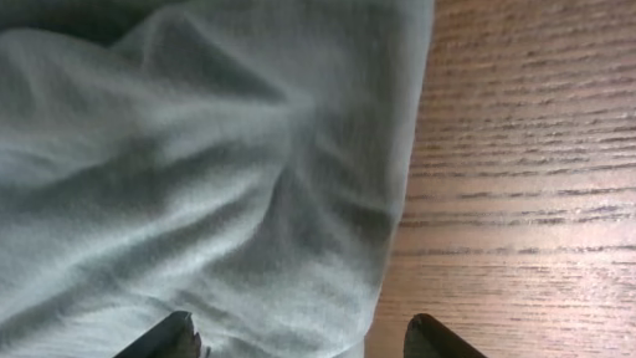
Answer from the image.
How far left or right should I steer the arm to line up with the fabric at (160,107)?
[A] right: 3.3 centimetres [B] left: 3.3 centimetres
B
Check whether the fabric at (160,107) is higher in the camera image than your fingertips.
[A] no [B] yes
B
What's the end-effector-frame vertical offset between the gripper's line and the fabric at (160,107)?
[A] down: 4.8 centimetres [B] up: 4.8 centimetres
B
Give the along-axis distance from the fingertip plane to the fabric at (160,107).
2.1 centimetres
